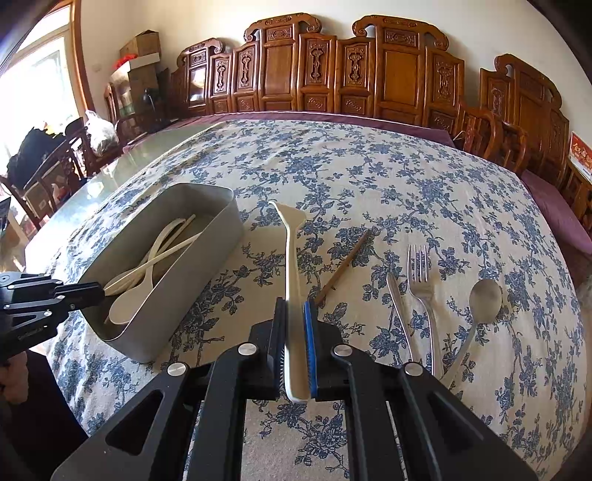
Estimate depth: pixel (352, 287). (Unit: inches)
8.3 in.
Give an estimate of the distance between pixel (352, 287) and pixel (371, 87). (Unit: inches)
46.8 in.
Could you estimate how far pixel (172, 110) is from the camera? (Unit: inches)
58.5 in.
